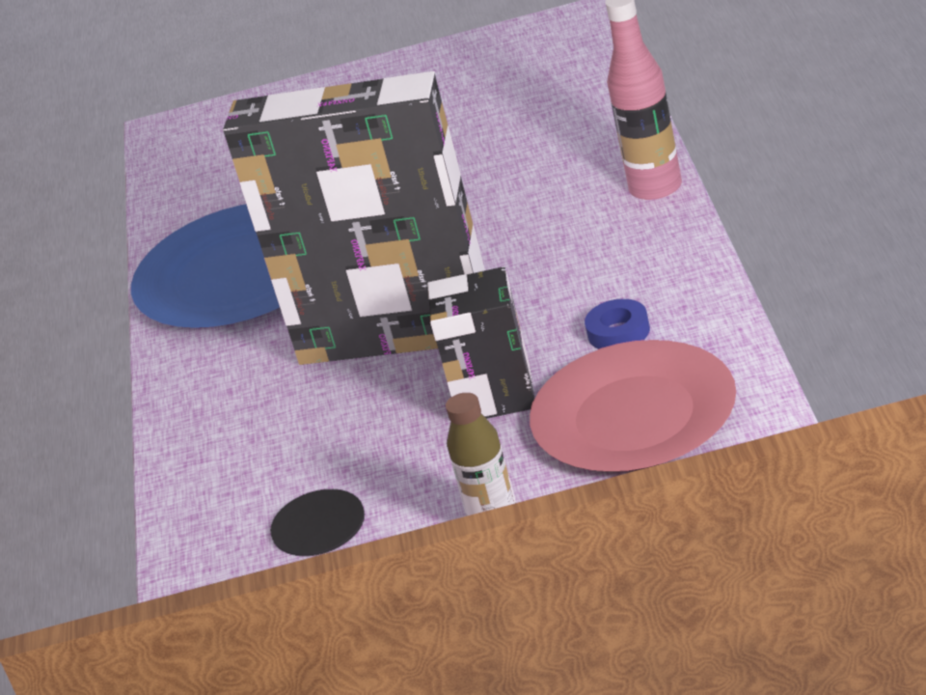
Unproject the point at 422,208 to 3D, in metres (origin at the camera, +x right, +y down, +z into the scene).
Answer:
(-0.039, -0.137, 2.111)

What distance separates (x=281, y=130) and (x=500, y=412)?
0.35 metres

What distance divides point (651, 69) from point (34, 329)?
1668 millimetres

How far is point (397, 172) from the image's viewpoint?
2.09m

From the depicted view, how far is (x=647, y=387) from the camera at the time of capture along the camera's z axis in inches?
81.83

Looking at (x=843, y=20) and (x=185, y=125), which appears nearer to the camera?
(x=185, y=125)

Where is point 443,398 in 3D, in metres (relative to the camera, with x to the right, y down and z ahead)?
(-0.020, 0.051, 2.144)

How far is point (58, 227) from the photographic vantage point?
12.805 ft

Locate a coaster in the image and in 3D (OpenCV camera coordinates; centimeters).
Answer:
(317, 522), at (-13.7, 16.5, 202.1)

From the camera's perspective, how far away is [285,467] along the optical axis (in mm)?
2108

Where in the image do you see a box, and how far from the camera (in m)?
(481, 341), 2.046 m

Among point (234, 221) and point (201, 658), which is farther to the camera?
point (234, 221)

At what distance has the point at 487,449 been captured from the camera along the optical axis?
190.7 centimetres

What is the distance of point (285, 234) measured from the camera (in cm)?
214.5

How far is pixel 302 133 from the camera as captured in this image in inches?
81.61

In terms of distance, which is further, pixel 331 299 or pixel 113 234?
pixel 113 234

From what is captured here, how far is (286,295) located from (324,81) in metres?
0.63

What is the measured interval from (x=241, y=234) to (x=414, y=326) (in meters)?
0.36

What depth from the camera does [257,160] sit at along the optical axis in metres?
2.10
